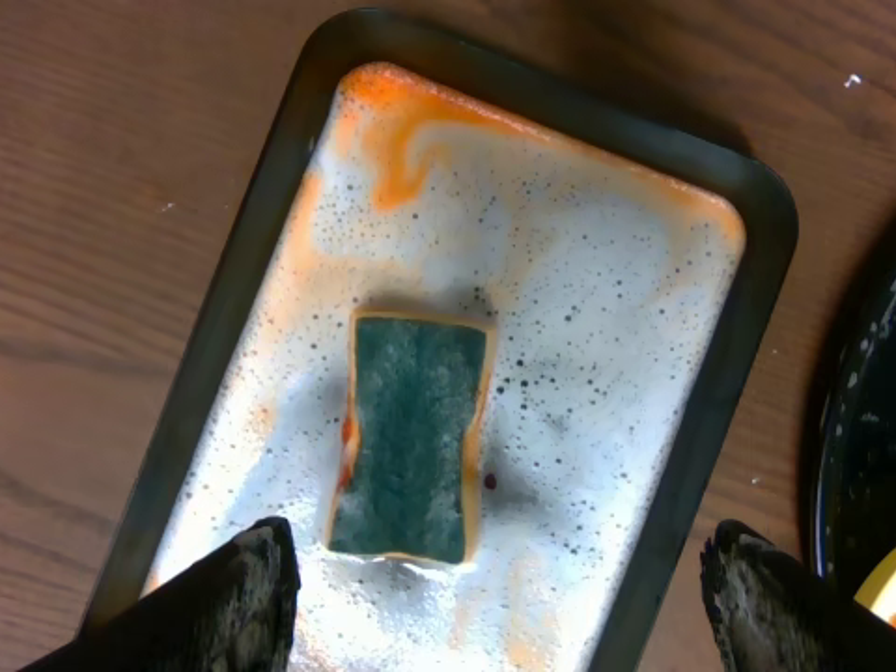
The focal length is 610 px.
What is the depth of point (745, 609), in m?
0.082
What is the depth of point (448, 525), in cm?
22.0
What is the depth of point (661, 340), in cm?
25.1
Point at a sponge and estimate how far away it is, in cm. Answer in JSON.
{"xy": [413, 434], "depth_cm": 22.1}
